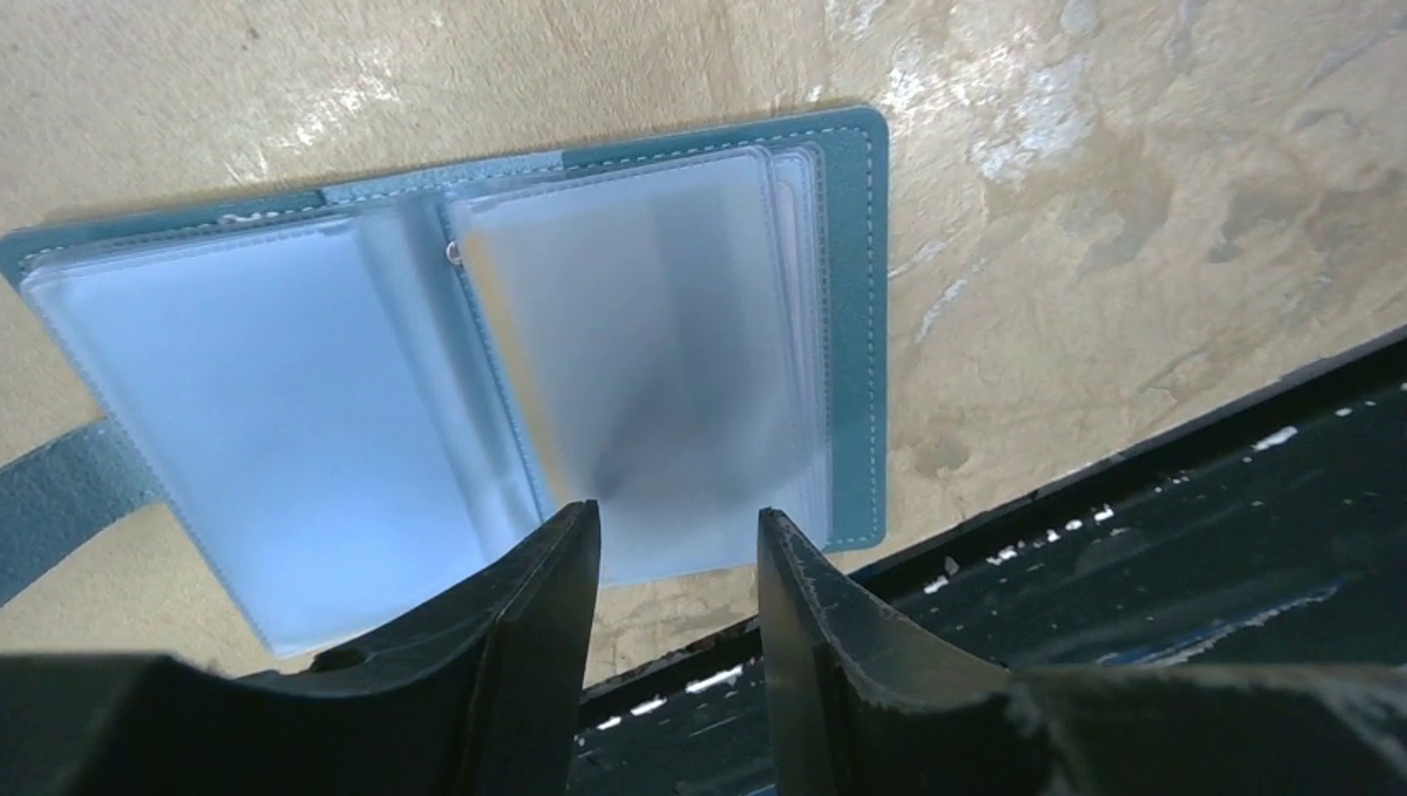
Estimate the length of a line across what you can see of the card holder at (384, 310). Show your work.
Physical span: about 14.9 cm
Edge pixels: (135, 445), (881, 330)
Span in pixels = sqrt((881 - 135)^2 + (445 - 330)^2) = 755 px
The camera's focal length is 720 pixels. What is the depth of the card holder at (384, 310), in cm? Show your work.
Depth = focal length * physical span / span in pixels = 720 * 14.9 / 755 = 14.2 cm
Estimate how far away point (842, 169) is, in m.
0.129
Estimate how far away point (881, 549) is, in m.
0.189
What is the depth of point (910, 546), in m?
0.190
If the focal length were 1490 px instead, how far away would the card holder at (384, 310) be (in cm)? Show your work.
Depth = focal length * physical span / span in pixels = 1490 * 14.9 / 755 = 29.4 cm
